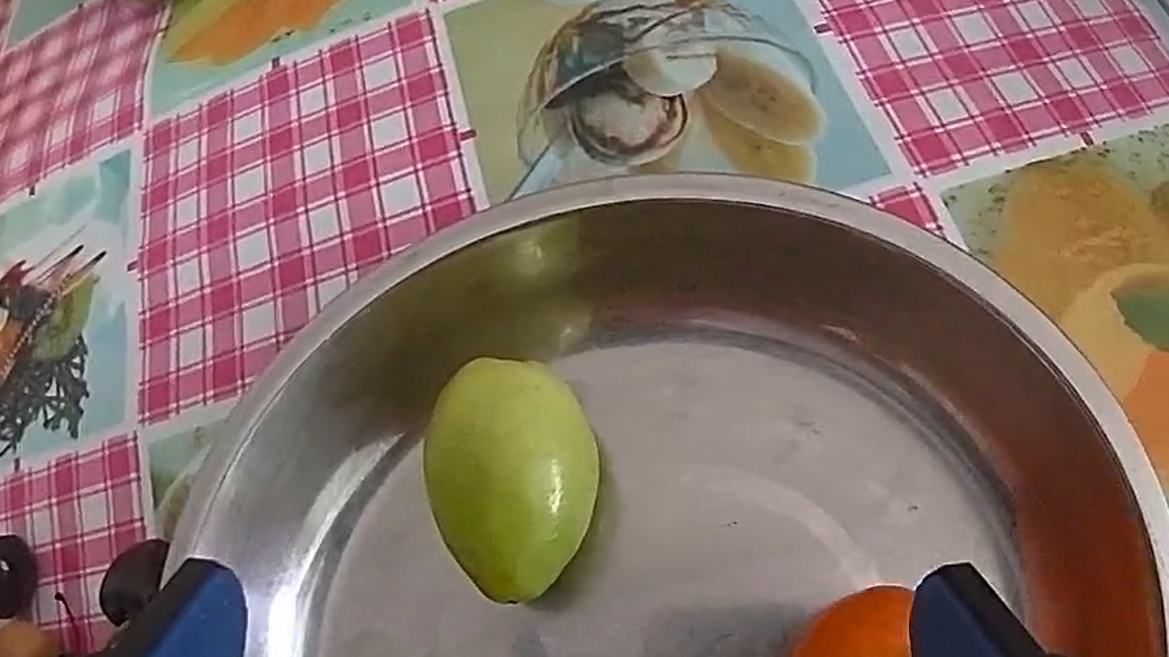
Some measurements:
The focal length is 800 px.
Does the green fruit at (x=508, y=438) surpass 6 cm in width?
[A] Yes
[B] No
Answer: [B]
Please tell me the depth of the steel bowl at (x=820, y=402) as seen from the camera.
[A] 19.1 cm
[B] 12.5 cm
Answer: [A]
